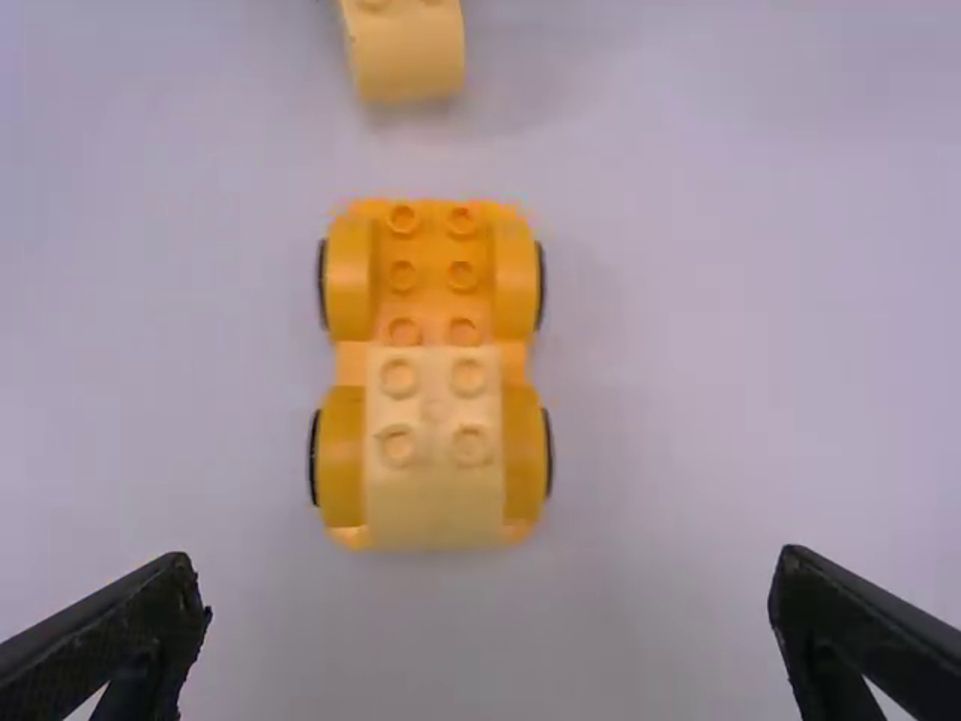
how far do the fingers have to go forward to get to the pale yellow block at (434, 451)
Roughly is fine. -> ~4 cm
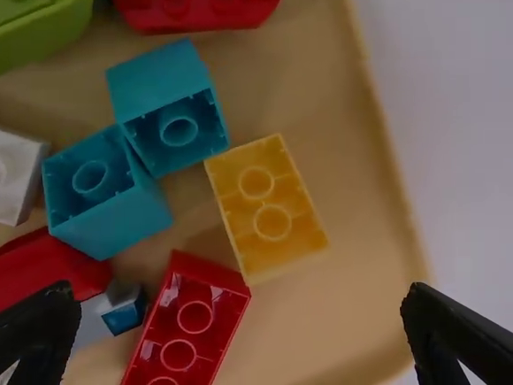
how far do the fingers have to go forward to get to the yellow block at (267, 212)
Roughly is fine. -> ~4 cm
